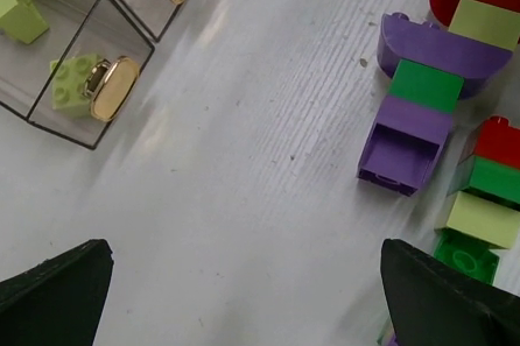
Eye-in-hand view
Q1. Ranking the objects by how close they appear to the image's bottom edge, closest first, does the purple brick at (426, 44) rank above the pale yellow-green brick at (468, 213)?
A1. No

Q2. If you cut the photo in half but wanted to keep the green brick at (417, 83), which half would you keep, left or right?
A2. Right

Q3. To slide the pale yellow-green brick at (468, 213) away from the centre of the photo, which side of it should I push, right or left?
A3. Left

Q4. After a left-right mirror of this image, would the pale yellow-green brick at (468, 213) sit in the left or right half?
A4. Left

Q5. Would pulling the green brick at (417, 83) to the left bring it closer to the centre of the photo?
A5. Yes

